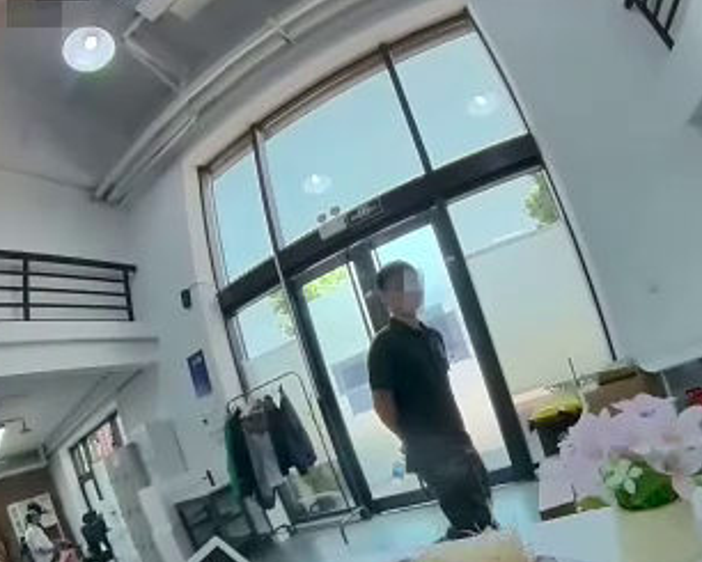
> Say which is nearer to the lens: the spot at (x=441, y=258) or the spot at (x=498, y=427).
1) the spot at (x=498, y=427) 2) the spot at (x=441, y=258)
1)
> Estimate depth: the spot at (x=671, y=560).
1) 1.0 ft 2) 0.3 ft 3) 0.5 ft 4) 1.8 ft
3)
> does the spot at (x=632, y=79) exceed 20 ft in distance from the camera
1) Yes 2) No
2)
